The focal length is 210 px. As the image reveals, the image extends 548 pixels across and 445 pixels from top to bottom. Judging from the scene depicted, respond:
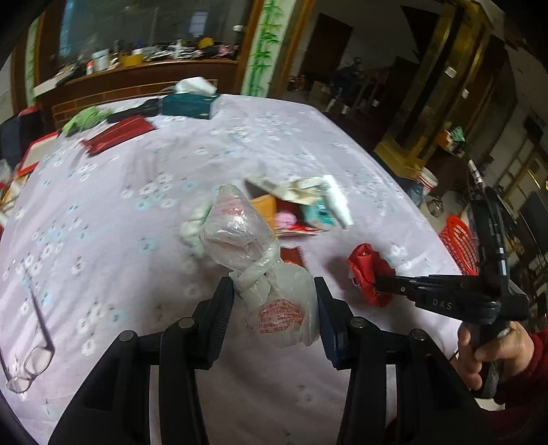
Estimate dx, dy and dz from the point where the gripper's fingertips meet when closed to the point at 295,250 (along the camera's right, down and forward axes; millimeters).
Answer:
(25, -10, 105)

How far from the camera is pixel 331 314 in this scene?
8.4cm

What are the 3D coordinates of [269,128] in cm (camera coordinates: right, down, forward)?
(-0.9, -25.6, 50.0)

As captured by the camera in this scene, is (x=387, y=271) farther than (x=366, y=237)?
No

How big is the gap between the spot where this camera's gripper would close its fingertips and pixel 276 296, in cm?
2.9

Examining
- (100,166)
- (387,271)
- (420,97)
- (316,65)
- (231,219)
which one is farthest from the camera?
(316,65)

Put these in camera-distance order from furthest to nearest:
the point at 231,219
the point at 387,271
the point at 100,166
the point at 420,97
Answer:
the point at 420,97, the point at 100,166, the point at 387,271, the point at 231,219

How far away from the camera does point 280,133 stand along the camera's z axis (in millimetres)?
492

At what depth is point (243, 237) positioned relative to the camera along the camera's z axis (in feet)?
0.327

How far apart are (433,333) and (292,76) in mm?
5071

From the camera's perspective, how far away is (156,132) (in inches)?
15.01

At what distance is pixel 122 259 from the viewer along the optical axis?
7.88 inches

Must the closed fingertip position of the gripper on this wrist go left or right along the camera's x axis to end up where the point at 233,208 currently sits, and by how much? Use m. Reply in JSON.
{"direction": "left", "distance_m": 0.019}

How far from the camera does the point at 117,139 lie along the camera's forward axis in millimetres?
322

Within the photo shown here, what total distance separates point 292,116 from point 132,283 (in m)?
0.628

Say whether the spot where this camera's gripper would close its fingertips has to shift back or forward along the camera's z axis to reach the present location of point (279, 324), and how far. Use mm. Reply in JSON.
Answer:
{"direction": "back", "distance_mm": 30}

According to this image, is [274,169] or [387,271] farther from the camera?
[274,169]

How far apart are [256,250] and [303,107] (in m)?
0.772

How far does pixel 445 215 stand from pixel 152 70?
3.423 m

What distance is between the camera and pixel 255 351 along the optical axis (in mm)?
180

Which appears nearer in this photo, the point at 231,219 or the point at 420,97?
the point at 231,219

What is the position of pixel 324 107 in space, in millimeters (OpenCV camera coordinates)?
(904, -2121, 3221)

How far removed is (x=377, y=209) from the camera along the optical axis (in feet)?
1.255

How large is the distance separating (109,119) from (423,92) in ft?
7.804

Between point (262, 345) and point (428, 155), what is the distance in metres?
2.542

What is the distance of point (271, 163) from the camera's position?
39.1 centimetres

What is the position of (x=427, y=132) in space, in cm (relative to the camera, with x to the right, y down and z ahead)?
(152.8, -94.6, 150.7)
